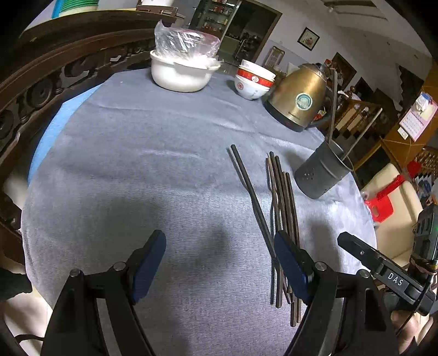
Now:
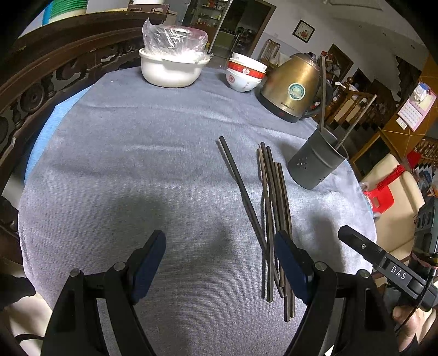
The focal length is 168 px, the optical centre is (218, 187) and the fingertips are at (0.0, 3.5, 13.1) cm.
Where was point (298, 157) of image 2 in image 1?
[306, 167]
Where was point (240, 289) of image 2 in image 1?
[250, 296]
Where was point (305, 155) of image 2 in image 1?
[313, 166]
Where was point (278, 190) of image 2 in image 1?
[286, 199]
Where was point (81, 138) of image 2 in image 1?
[91, 138]
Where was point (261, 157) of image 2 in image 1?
[270, 166]
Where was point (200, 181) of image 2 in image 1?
[213, 190]
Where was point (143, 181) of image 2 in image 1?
[157, 186]
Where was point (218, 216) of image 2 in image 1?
[230, 224]
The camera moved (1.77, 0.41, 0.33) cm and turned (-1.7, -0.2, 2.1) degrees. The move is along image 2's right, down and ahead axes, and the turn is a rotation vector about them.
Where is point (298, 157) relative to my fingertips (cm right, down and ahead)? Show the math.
Match in image 1: (306, 167)
Lens distortion: too large to triangulate
Depth by eye ≈ 28.0 cm
Right of the camera ≈ 14.8 cm
Down from the camera ≈ -5.7 cm
Offset = (right, down, depth) - fingertips = (14.8, -5.7, 28.0) - (0.0, 3.5, 13.1) = (14.8, -9.2, 14.9) cm
Between the fingers? no
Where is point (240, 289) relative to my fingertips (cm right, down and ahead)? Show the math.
Match in image 1: (250, 296)
Lens distortion: too large to triangulate
Depth by eye ≈ 15.8 cm
Right of the camera ≈ 2.4 cm
Down from the camera ≈ 11.1 cm
Offset = (right, down, depth) - fingertips = (2.4, 11.1, 15.8) - (0.0, 3.5, 13.1) = (2.4, 7.6, 2.7) cm
Between the fingers? no
